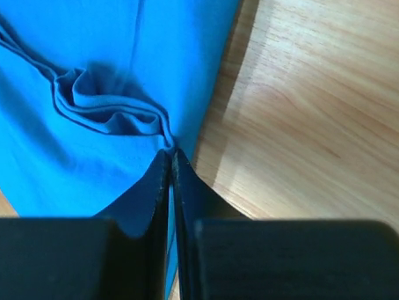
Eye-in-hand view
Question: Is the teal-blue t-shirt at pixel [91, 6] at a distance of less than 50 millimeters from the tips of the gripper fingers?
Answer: No.

